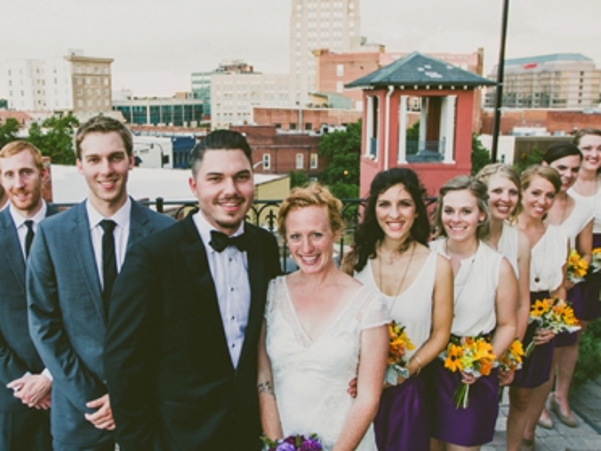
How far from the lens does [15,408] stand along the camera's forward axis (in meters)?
2.68

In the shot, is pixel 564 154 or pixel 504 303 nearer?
pixel 504 303

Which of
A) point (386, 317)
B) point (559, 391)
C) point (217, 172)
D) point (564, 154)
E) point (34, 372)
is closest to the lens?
point (217, 172)

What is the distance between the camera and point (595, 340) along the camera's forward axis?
517cm

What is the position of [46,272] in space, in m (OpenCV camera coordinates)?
(-1.30, 0.23, 2.33)

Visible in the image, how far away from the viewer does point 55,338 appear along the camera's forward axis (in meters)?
2.37

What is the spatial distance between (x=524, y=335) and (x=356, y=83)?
19742 mm

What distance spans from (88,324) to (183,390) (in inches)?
27.2

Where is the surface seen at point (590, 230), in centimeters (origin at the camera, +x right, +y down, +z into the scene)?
(224, 0, 406)

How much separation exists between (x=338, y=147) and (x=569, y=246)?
47.4m

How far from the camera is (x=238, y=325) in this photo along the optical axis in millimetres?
2160

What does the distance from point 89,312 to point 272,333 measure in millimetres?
942

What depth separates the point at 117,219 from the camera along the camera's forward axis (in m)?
2.39

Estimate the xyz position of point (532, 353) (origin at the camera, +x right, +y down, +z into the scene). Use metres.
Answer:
(1.53, 0.83, 3.55)

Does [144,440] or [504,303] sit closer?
[144,440]

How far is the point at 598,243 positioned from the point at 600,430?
1.55 m

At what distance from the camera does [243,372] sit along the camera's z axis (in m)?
2.18

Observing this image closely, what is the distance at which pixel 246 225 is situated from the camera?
2.20m

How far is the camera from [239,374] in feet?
7.14

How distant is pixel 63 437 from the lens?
8.16 ft

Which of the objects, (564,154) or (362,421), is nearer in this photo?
(362,421)

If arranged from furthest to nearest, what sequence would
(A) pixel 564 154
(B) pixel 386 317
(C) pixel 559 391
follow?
(C) pixel 559 391 > (A) pixel 564 154 > (B) pixel 386 317

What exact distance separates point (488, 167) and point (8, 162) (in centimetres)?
295
